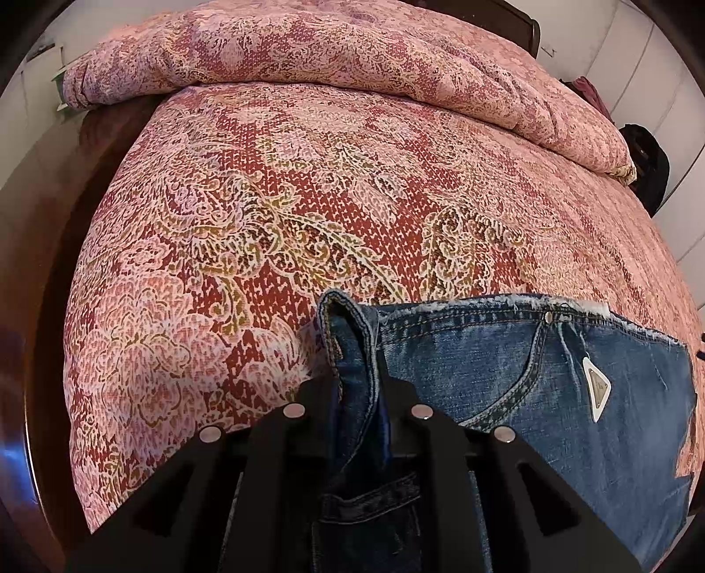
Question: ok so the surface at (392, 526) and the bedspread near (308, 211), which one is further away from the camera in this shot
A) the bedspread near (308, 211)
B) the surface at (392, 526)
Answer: A)

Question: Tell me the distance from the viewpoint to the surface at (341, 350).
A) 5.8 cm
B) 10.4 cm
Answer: B)

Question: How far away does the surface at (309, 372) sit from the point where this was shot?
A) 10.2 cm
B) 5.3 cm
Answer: A)

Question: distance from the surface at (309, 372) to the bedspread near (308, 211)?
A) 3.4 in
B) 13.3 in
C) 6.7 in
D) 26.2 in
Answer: A)

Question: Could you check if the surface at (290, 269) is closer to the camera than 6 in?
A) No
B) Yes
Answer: B)

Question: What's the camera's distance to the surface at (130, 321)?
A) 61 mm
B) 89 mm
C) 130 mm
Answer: B)

